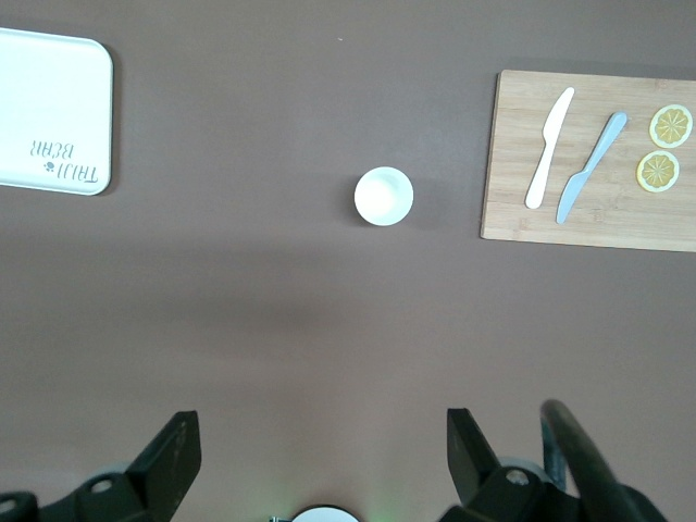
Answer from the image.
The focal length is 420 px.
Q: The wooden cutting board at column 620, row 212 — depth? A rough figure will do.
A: The camera is 61 cm from the wooden cutting board at column 620, row 212.
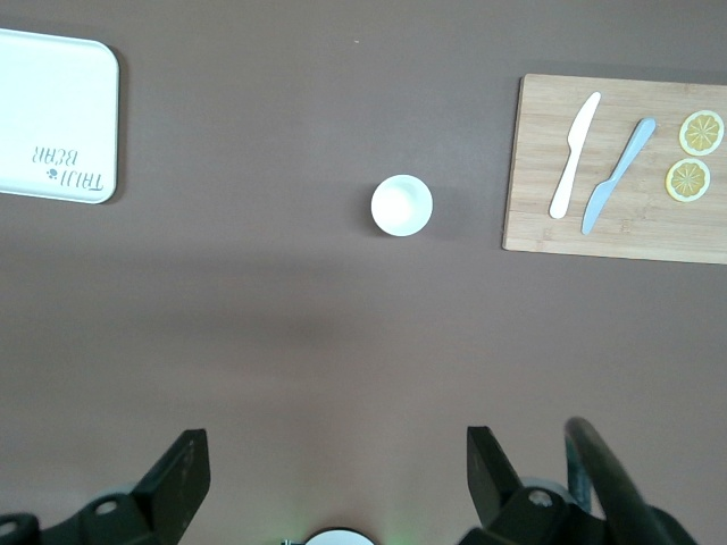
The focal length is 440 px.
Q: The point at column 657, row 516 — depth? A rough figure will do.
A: The camera is 9 cm from the point at column 657, row 516.
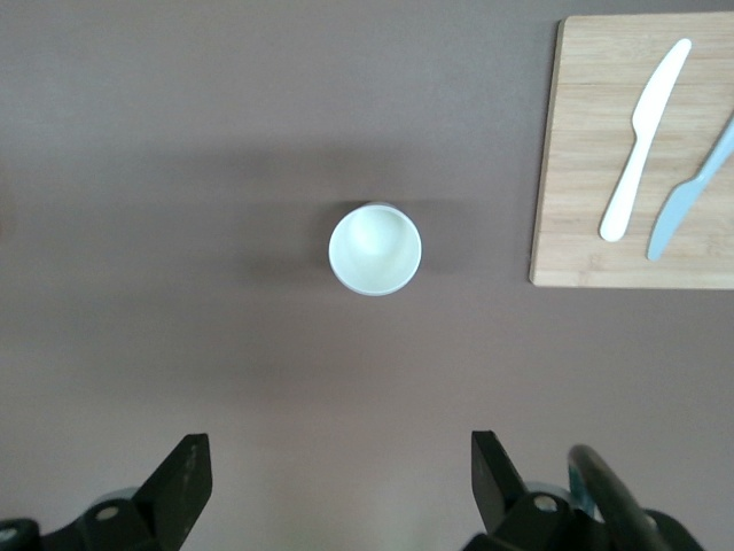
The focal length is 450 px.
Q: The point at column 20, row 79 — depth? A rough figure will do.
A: The camera is 41 cm from the point at column 20, row 79.
